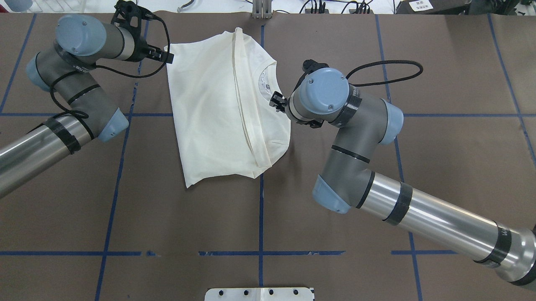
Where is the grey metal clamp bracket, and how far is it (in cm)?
(261, 9), 99.0 cm
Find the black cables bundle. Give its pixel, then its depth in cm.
(362, 6), 112.7 cm
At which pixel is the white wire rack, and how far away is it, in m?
(38, 6), 1.157 m
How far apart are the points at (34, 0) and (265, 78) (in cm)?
99.6
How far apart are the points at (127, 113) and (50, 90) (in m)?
0.275
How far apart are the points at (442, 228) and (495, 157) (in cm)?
53.9
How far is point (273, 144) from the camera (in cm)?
85.9
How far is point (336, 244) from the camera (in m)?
0.767
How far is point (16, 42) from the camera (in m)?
0.980
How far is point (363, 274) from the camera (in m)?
0.741
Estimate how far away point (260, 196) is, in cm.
80.9
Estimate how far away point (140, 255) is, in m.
0.754
